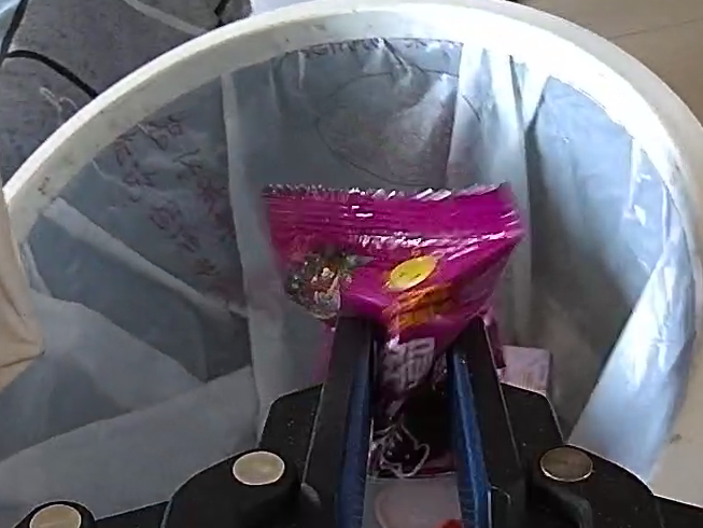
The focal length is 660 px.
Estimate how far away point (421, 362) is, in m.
0.111
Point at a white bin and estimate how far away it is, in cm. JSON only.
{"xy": [405, 89], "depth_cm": 25.7}
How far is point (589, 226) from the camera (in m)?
0.231
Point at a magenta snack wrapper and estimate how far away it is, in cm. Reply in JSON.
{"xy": [417, 265], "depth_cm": 11.3}
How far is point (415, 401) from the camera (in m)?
0.112
